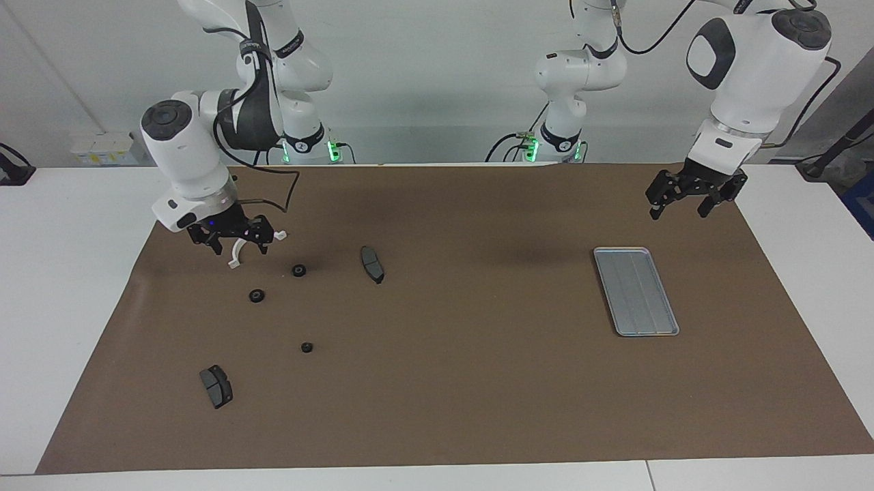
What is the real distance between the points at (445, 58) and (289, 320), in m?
1.202
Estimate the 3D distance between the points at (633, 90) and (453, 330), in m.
1.471
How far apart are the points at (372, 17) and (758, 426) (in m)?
1.612
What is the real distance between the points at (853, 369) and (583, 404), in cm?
61.4
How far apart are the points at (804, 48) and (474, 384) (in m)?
0.733
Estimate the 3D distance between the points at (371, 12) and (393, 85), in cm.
29.8
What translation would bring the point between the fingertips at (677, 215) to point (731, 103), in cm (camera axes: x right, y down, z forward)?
-3.4, -14.1, -19.1
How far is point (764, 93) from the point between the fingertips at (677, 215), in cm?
27.2
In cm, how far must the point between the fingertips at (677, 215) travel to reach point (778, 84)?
28.5
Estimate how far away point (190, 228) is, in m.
0.782
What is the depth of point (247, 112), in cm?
66.6
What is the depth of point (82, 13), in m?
1.434
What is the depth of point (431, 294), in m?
0.990
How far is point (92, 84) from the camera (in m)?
1.664
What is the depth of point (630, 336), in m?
0.930
